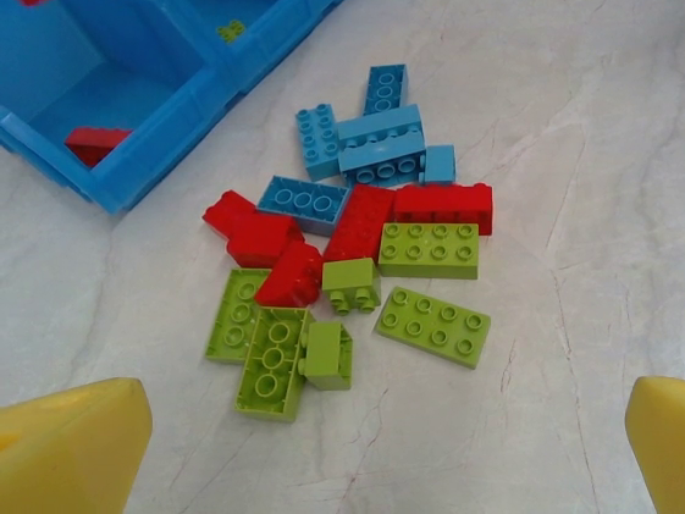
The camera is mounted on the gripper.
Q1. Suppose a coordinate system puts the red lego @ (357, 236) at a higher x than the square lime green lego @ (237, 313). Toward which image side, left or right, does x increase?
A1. Right.

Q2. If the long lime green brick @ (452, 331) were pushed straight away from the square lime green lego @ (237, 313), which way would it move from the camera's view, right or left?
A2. Right.

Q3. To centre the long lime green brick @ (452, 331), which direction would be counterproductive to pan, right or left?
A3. Left.

